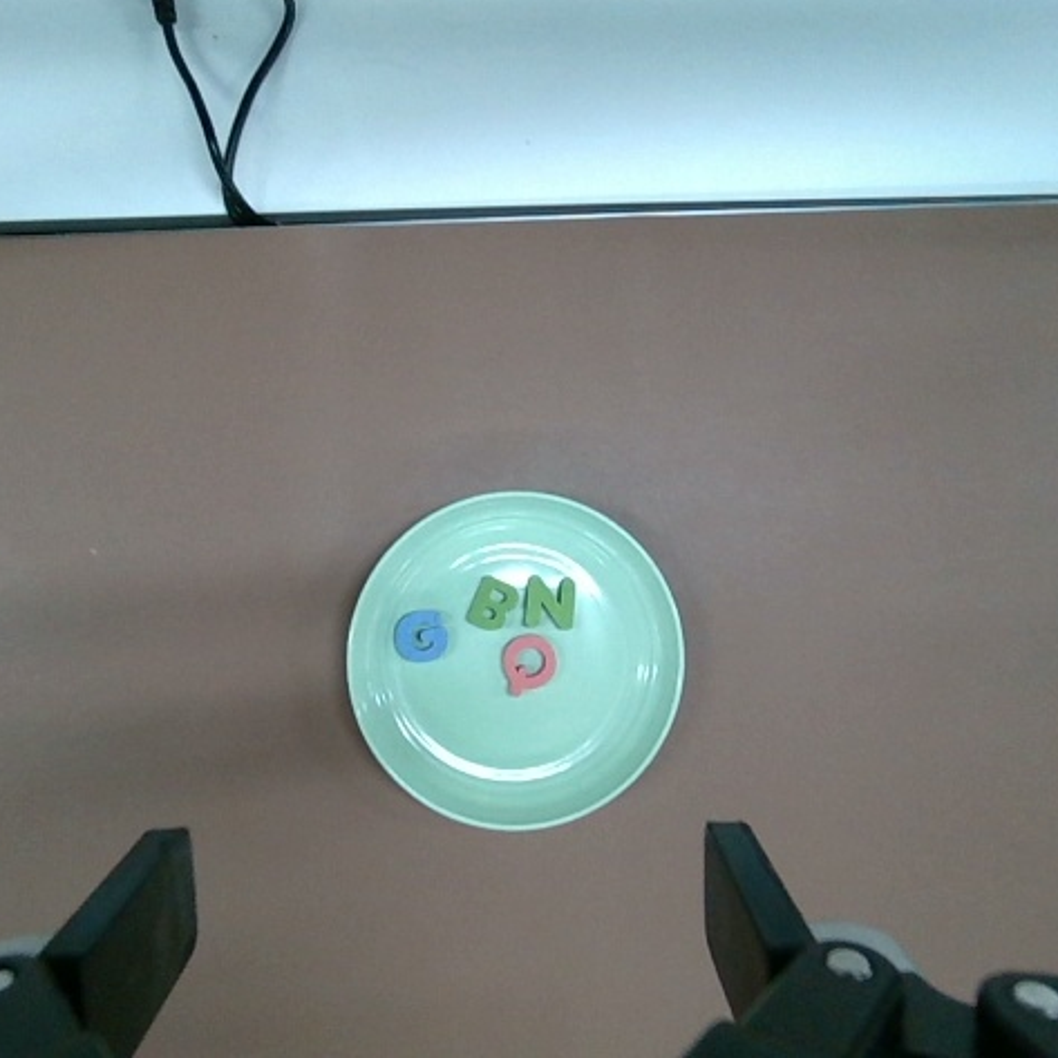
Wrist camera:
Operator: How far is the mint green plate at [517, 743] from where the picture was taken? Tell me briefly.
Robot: The camera sees the mint green plate at [517, 743] at a depth of 52.2 cm.
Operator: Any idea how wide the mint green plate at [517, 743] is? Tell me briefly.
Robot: The physical width of the mint green plate at [517, 743] comes out to 19.9 cm.
